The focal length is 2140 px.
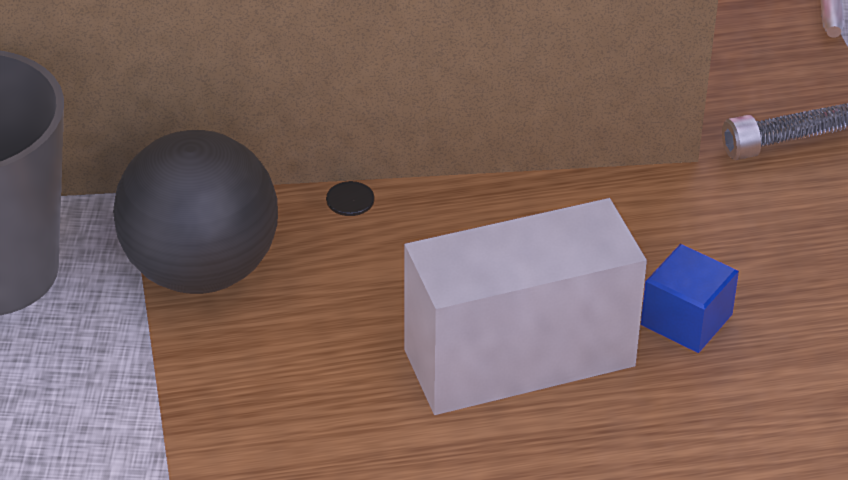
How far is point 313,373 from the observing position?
851mm

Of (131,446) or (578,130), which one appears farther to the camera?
(578,130)

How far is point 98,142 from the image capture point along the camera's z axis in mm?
909

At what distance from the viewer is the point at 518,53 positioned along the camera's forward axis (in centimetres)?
89.6

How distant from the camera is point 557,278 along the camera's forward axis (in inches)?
31.80

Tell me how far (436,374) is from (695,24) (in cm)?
19.3

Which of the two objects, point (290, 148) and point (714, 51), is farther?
point (714, 51)

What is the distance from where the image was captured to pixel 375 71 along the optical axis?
0.896 metres

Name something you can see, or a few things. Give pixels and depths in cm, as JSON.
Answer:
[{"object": "bolt", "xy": [779, 129], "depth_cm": 94.3}]

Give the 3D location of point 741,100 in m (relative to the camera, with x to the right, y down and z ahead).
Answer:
(0.145, -0.064, 0.978)

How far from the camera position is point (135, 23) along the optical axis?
86.8cm

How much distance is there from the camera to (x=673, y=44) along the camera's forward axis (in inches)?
35.43

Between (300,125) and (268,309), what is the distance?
0.086 metres

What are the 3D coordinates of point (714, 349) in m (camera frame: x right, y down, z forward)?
(0.117, 0.044, 0.862)

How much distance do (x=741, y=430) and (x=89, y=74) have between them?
30.2cm

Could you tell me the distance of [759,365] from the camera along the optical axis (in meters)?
0.856

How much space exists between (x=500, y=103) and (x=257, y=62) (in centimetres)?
10.6

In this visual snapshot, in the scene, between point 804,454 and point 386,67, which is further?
point 386,67
